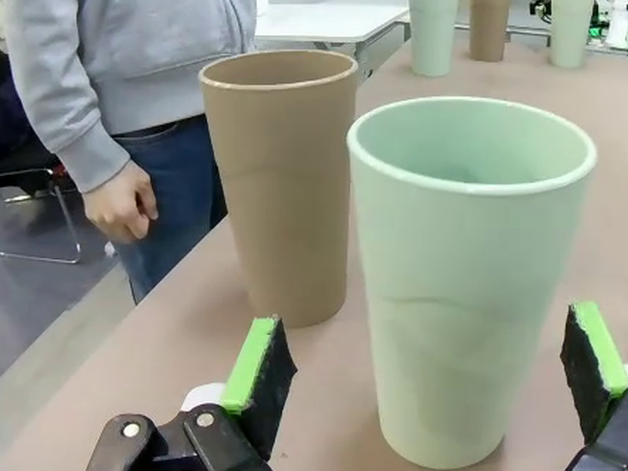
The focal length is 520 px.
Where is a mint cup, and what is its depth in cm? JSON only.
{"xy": [460, 213], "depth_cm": 14.4}
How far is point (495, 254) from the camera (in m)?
0.150
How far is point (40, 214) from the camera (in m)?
2.133
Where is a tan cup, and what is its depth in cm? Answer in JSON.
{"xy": [279, 107], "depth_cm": 23.9}
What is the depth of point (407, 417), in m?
0.202
